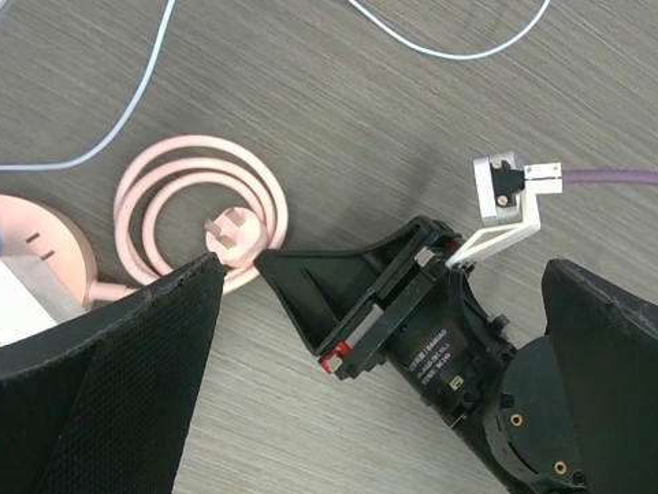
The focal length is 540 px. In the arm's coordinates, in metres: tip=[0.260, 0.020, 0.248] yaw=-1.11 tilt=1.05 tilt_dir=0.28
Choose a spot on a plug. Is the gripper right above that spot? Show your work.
Plug: at (235, 234)
Spot straight below the gripper: (288, 272)
Offset right in the picture ≈ -0.036 m
Offset up in the picture ≈ 0.024 m
Picture right, in the arm's axes = (cos(yaw), sin(yaw)) = (cos(-1.11), sin(-1.11)) = (0.445, -0.896)
Picture up, in the arm's axes = (-sin(yaw), cos(yaw)) = (0.896, 0.445)
Move = offset right × picture right + offset up × picture up = -0.036 × (0.445, -0.896) + 0.024 × (0.896, 0.445) = (0.005, 0.043) m
Goal = tip + move = (0.260, 0.020) + (0.005, 0.043) = (0.265, 0.063) m
Distance to move = √(0.005² + 0.043²) = 0.043 m
Lined up (within 0.02 m)? 0.043 ≥ 0.02, so no
